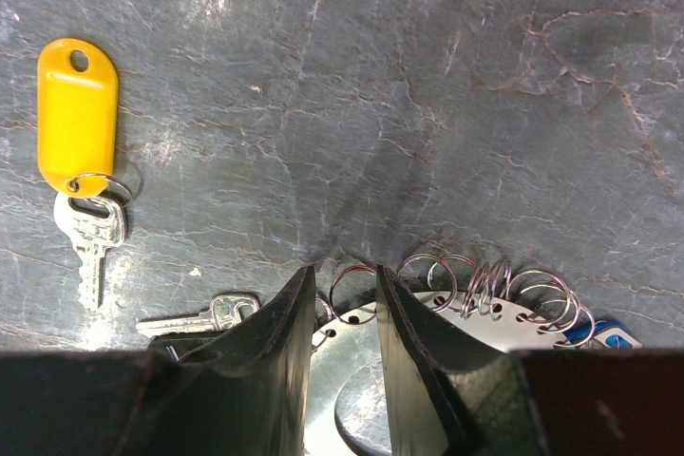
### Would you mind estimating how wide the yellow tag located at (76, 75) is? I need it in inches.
1

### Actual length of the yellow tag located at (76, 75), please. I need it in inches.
2

